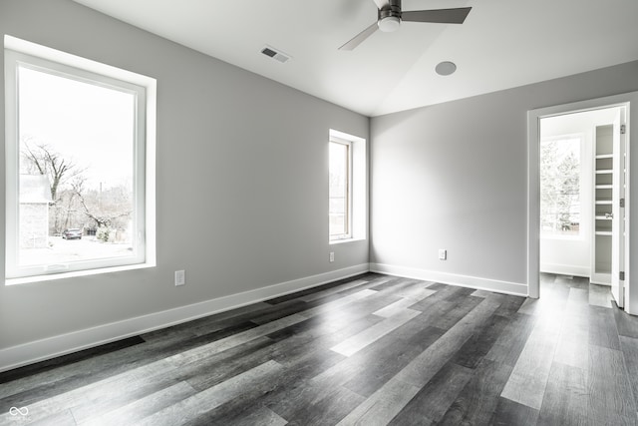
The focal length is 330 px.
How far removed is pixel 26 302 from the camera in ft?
7.00

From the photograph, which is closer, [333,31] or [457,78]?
[333,31]

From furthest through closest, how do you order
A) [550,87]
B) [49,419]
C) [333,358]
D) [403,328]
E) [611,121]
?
[611,121] > [550,87] > [403,328] > [333,358] > [49,419]

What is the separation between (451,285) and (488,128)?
1.99 metres

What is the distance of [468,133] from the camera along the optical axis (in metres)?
4.12

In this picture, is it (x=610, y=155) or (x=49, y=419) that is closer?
(x=49, y=419)

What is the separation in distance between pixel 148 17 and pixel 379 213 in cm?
364

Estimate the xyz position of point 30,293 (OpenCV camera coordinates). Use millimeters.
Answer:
(-1880, 526, 2145)

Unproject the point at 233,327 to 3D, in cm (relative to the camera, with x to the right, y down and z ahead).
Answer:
(-71, 96, 276)

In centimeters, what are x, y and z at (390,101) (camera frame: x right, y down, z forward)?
(98, -154, 454)

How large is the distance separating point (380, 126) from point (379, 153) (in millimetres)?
401

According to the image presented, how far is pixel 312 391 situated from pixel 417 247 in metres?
3.13

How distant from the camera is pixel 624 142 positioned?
10.8 feet

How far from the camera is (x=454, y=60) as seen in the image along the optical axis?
3631 millimetres

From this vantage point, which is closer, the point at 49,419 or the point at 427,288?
the point at 49,419

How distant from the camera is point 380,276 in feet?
15.4

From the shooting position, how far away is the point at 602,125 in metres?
4.50

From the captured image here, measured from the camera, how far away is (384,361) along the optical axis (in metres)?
2.19

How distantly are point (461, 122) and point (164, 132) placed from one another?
3.43m

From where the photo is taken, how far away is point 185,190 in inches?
114

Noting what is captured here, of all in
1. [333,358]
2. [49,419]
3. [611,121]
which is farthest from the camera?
[611,121]

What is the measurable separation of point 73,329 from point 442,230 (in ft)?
13.0

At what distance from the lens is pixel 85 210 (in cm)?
252
